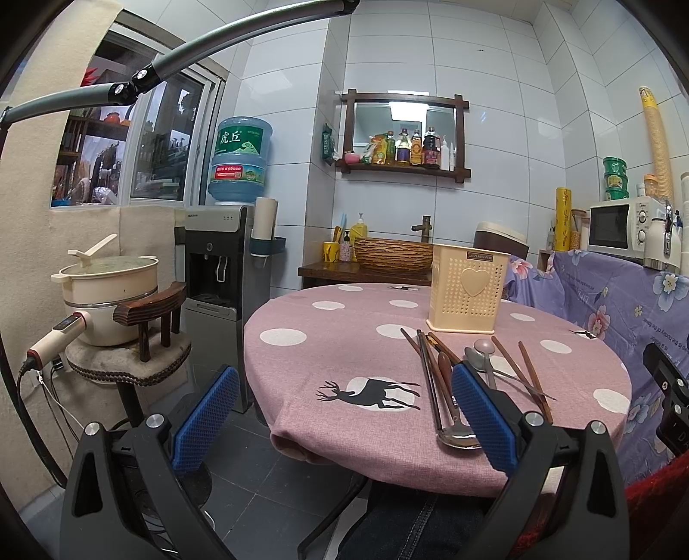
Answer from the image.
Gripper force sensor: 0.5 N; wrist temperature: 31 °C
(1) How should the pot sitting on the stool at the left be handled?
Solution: Treat it as possibly hot, hold it level by its handle, and mind the cord.
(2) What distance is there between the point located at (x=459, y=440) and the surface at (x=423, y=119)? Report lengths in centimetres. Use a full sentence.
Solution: As the crow flies, the point located at (x=459, y=440) to the surface at (x=423, y=119) is 166.1 cm.
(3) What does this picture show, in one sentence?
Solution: A tiled room with a round table covered by a pink cloth, on which chopsticks and spoons lie beside a cream perforated holder, with a water dispenser and a microwave in the background.
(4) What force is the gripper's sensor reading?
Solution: 0.5 N
